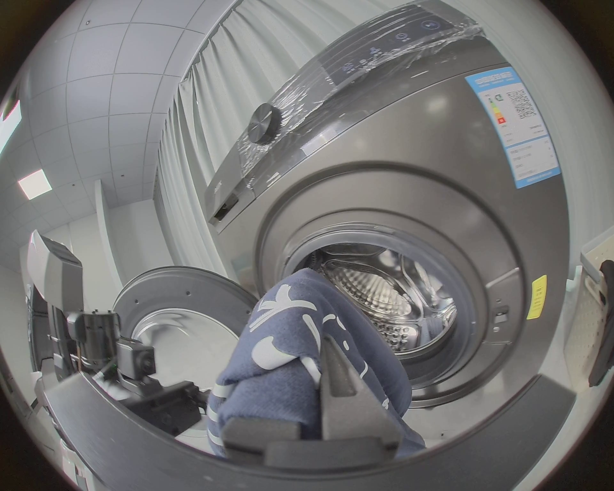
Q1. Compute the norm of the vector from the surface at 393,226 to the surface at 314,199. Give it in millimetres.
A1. 105 mm.

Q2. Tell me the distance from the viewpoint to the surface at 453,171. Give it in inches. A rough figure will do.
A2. 4 in.

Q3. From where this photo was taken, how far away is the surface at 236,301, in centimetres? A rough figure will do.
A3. 31 cm.

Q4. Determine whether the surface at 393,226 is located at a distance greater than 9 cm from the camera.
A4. Yes.

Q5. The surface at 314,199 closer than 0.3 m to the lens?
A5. Yes.

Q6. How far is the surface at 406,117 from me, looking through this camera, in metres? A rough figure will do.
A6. 0.12 m.

